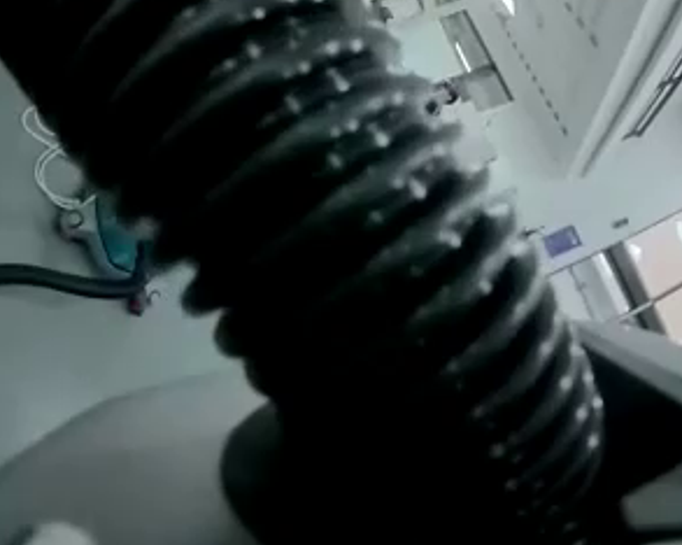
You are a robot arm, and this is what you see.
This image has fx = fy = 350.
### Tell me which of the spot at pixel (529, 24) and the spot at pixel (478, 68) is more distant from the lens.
spot at pixel (478, 68)

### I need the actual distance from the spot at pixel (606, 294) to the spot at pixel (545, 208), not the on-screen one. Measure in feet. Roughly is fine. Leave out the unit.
5

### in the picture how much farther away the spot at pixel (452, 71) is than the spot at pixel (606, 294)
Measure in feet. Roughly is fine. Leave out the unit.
3

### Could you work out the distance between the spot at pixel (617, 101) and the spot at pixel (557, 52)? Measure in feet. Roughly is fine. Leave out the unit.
4

